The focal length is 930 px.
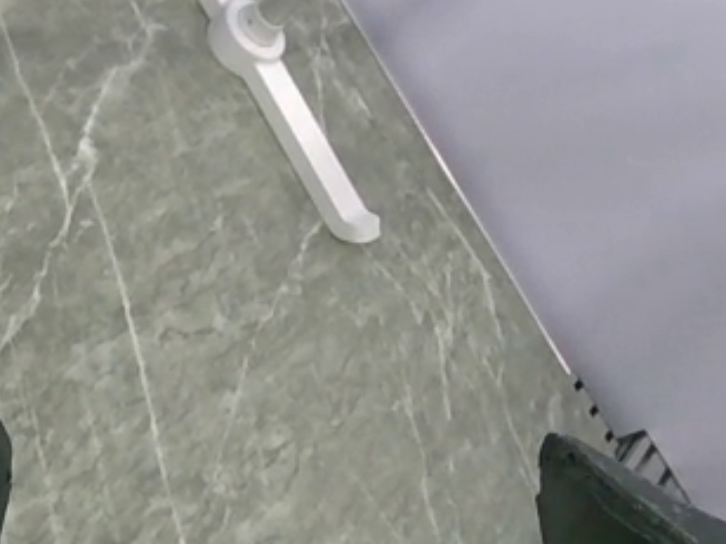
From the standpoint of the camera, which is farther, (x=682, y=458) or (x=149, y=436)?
(x=682, y=458)

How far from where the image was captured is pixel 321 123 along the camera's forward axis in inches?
30.89

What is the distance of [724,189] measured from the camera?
824 mm

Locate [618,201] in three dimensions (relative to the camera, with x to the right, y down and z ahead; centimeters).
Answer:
(23.6, -6.4, 87.7)

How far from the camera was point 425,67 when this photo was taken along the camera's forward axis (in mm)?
932

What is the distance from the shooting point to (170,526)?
51.4 centimetres

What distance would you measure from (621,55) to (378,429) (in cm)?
40.6

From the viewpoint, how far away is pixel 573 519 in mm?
129

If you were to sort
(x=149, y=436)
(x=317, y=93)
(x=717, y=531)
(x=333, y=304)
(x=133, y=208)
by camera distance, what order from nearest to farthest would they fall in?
(x=717, y=531), (x=149, y=436), (x=133, y=208), (x=333, y=304), (x=317, y=93)

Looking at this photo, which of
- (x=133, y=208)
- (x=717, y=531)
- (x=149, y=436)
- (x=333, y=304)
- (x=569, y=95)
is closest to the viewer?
(x=717, y=531)

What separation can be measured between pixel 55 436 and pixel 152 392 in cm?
7.3

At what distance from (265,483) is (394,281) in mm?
239

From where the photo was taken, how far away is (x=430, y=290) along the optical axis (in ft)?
2.585

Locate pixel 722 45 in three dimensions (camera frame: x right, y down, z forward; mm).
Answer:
(295, -185, 791)

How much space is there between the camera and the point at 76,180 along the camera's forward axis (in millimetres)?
576

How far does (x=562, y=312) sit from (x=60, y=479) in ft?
1.933

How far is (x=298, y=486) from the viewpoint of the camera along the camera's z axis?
59.3 centimetres

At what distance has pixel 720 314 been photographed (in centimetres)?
86.0

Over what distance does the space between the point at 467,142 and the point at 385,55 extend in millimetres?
122

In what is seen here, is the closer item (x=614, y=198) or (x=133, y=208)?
(x=133, y=208)

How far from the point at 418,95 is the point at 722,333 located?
1.213 ft

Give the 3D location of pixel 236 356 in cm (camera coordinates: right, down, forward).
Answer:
(-8.4, 5.7, 60.6)
